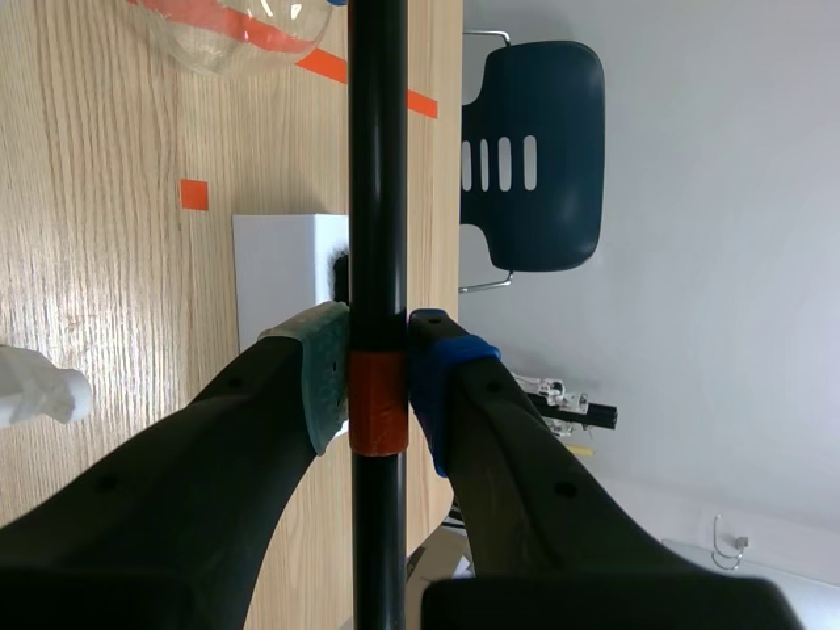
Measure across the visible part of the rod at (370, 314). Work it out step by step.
Physical span ≈ 1.3 cm
Edges: (349, 315), (406, 314)
Span in the image = sqrt((406 - 349)^2 + (315 - 314)^2) = 57 px
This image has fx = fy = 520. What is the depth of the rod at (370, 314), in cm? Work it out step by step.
Depth = focal length * physical span / span in the image = 520 * 1.3 / 57 = 11.9 cm
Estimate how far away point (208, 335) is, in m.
0.352
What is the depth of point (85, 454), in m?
0.288
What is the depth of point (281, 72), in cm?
38.7
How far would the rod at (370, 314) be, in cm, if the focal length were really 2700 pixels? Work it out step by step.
Depth = focal length * physical span / span in the image = 2700 * 1.3 / 57 = 61.6 cm
